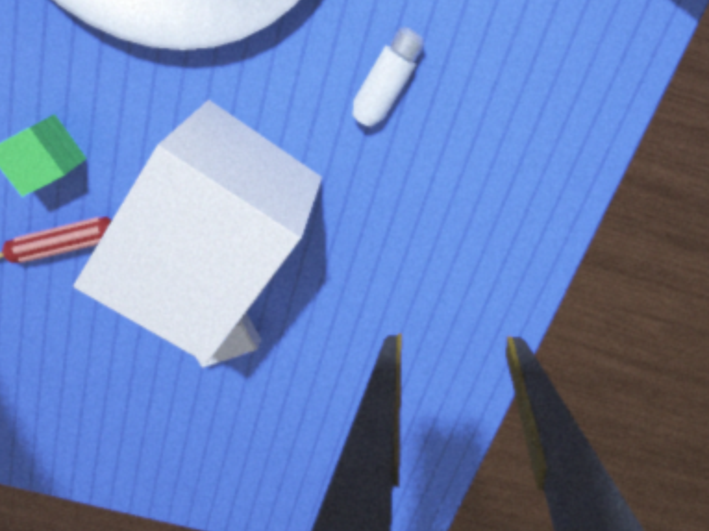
Q: Say the depth of the screwdriver at pixel (39, 245). Tell me briefly.
A: Around 16.8 in.
Q: What's the depth of the plug at pixel (387, 76) in this frame? Tell me briefly.
A: Roughly 14.2 in.
Q: How far is pixel (434, 193) from where the picture was taken? Tell me briefly.
A: 16.1 in or so.
